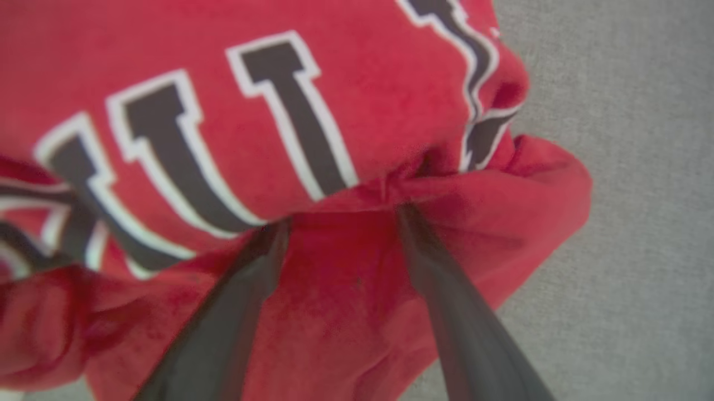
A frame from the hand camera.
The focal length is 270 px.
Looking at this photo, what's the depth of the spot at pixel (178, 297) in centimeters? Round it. about 9 centimeters
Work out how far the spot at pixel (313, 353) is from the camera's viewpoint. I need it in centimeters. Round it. about 10 centimeters
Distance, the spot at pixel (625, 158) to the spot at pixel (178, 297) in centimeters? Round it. about 18 centimeters
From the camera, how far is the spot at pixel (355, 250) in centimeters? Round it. about 10 centimeters
